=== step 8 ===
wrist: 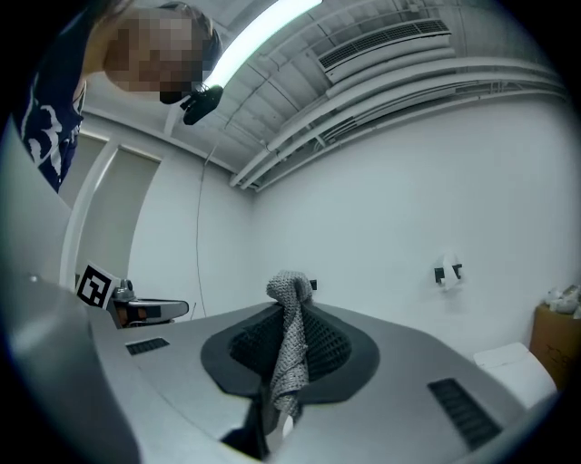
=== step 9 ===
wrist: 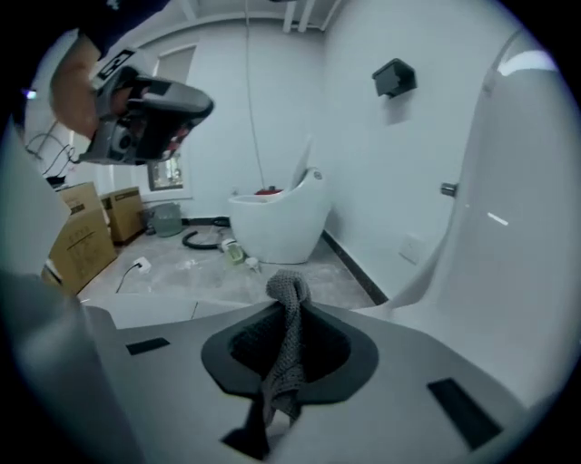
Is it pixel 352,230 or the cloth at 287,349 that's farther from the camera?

Pixel 352,230

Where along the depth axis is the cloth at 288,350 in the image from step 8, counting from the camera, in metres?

0.08 m

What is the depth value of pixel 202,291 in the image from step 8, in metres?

1.58 m

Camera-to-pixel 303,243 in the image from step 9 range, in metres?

0.87 m

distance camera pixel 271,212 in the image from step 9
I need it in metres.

0.76 m

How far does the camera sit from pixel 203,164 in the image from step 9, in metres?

1.37 m

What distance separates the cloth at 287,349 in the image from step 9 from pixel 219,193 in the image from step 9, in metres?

1.78 m

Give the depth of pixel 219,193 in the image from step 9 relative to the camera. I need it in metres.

1.51 m

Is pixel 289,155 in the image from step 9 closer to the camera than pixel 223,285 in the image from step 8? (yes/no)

Yes

